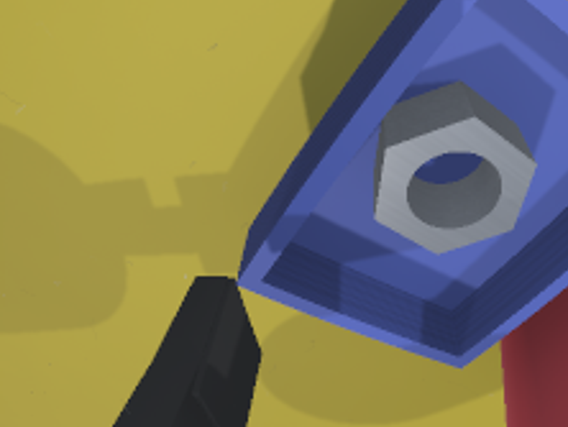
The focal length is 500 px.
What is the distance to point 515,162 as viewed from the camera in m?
0.09

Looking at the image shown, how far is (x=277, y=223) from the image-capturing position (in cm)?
11.1

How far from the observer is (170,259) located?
0.15 meters

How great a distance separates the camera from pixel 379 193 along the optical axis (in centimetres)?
10.3

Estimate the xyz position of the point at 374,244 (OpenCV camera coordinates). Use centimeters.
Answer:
(2.5, 0.8, 13.6)

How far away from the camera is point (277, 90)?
0.11 metres

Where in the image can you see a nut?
[461,198]

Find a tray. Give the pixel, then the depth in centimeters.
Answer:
(536,90), 10.0 centimeters

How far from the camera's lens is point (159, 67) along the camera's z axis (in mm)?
113

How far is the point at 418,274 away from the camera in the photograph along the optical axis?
5.57 inches

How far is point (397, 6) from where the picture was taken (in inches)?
3.79

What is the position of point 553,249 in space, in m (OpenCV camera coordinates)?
(0.070, 0.010, 0.118)
